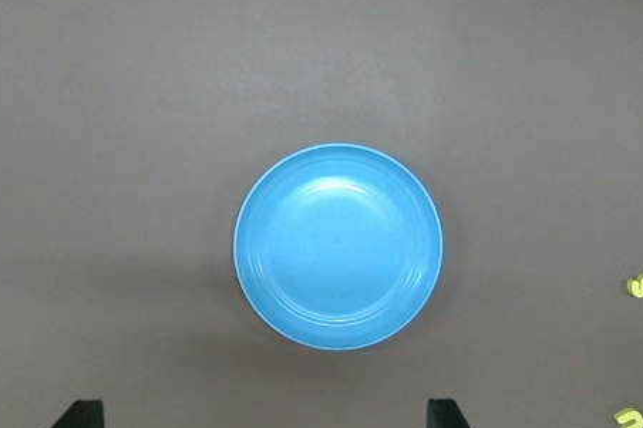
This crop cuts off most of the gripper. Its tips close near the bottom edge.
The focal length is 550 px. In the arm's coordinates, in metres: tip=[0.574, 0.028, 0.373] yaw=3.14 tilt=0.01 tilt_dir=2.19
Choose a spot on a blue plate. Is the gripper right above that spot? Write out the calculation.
Blue plate: at (336, 232)
Going straight down, the gripper lands at: (290, 230)
Error right in the image ≈ 0.045 m
Error up in the image ≈ -0.003 m
Image right, in the arm's axes = (cos(yaw), sin(yaw)) = (cos(3.14), sin(3.14)) = (-1.000, 0.002)
Image up, in the arm's axes = (-sin(yaw), cos(yaw)) = (-0.002, -1.000)
Move = error right · image right + error up · image up = 0.045 · (-1.000, 0.002) + (-0.003) · (-0.002, -1.000) = (-0.045, 0.003) m
Goal = tip + move = (0.574, 0.028) + (-0.045, 0.003) = (0.529, 0.031) m
Distance to move = √((-0.045)² + 0.003²) = 0.045 m
Lined up (within 0.02 m)? 0.045 ≥ 0.02, so no
